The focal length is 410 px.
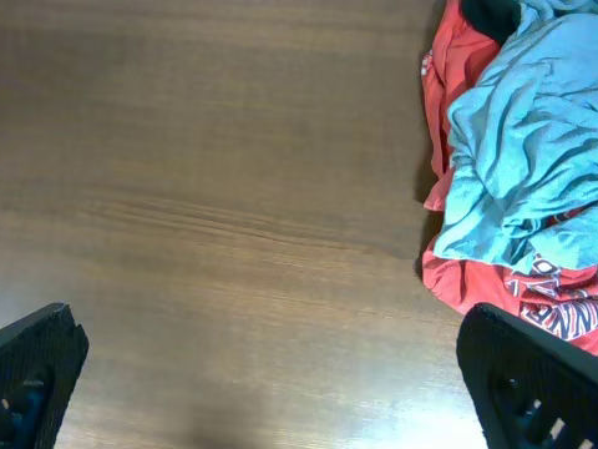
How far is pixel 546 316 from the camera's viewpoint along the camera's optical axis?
0.45 meters

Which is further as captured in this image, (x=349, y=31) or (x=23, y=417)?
(x=349, y=31)

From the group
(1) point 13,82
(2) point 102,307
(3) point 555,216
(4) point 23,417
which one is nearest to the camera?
(4) point 23,417

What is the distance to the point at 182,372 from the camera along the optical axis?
49.0cm

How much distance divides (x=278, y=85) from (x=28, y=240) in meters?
0.40

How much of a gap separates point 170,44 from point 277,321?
41.7 cm

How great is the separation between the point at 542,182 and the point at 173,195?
428mm

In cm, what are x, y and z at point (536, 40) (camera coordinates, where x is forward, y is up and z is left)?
(48.6, 21.3, -27.4)

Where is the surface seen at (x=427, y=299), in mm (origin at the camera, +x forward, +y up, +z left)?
(512, -93, -158)

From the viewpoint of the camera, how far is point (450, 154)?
20.13 inches

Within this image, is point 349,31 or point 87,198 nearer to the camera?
point 87,198

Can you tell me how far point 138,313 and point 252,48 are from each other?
39.6 centimetres

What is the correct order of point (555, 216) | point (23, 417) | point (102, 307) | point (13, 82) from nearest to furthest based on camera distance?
point (23, 417) < point (555, 216) < point (102, 307) < point (13, 82)

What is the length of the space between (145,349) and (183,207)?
7.36 inches

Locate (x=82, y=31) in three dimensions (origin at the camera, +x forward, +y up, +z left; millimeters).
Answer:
(571, 285, 320)

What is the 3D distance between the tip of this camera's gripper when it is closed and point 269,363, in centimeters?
42.3

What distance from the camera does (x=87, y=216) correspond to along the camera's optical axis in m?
0.52

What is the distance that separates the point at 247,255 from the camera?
517 millimetres

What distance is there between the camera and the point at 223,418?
0.48m

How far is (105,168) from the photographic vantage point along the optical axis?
0.53 metres

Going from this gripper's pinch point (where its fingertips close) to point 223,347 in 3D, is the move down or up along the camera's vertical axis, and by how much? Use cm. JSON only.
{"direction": "down", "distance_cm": 11.8}

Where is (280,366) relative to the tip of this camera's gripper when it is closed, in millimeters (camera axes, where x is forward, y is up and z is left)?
(400, -138, 15)

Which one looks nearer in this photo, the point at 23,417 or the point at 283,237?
the point at 23,417

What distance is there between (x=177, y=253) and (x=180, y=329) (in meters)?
0.10

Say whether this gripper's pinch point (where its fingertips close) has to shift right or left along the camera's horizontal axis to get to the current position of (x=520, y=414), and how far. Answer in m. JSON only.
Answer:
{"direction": "right", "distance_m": 0.052}

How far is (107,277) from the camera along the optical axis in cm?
50.9

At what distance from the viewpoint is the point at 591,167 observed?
0.44 metres
